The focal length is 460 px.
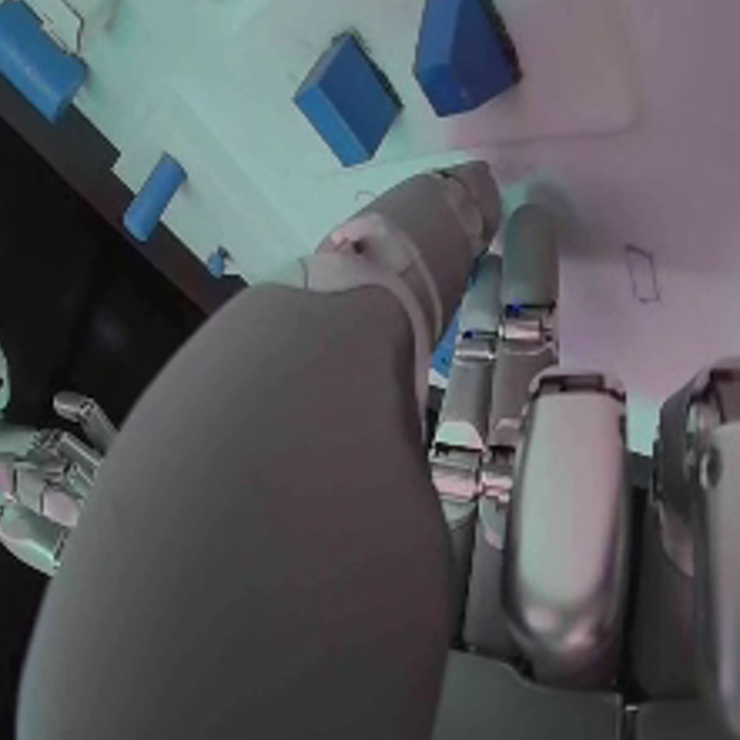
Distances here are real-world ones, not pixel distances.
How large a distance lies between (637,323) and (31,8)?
11.79 inches

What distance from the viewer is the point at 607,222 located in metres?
0.111

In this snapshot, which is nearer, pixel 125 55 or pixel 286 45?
pixel 286 45

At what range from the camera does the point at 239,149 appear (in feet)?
0.639

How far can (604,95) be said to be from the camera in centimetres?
8.0

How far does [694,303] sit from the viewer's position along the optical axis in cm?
11.1

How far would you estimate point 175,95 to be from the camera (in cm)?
18.4

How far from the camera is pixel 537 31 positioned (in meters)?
0.077

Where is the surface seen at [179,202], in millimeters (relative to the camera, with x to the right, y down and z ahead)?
(-119, -84, 264)

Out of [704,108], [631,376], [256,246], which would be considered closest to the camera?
[704,108]

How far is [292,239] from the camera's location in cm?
23.6

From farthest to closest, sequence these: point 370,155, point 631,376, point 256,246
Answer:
point 256,246 → point 631,376 → point 370,155

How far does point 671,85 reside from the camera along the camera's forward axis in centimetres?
7.2

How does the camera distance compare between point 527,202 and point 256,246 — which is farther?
point 256,246

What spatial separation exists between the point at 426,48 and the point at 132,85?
0.636 feet

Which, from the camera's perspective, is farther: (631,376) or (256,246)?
(256,246)

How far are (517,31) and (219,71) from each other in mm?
120

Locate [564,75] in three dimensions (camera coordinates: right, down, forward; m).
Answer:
(0.039, -0.048, 0.081)

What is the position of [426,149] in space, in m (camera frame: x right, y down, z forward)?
(0.015, -0.049, 0.120)

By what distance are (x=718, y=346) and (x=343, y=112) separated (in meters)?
0.122

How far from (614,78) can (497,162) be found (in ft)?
0.146

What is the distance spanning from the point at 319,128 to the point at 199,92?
0.327ft

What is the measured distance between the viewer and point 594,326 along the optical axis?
15.1 cm
